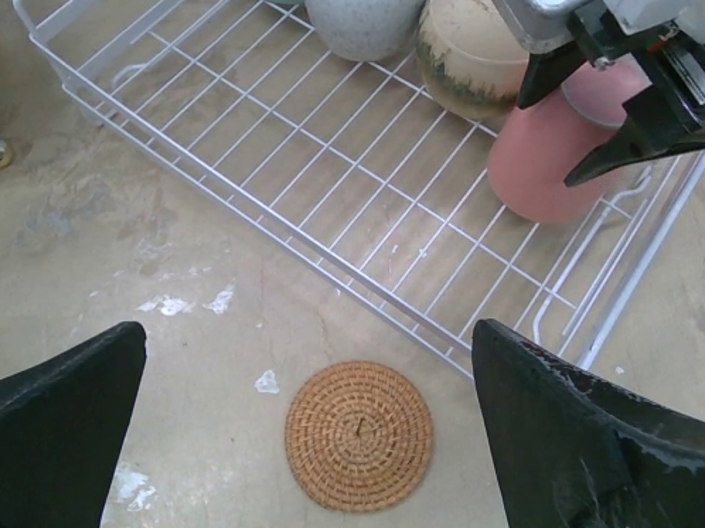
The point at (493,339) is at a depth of 13.2 centimeters.
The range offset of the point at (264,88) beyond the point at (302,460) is 10.1 centimeters.
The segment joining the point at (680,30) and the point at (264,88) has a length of 34.5 centimeters.
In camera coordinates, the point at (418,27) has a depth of 38.4 centimeters.
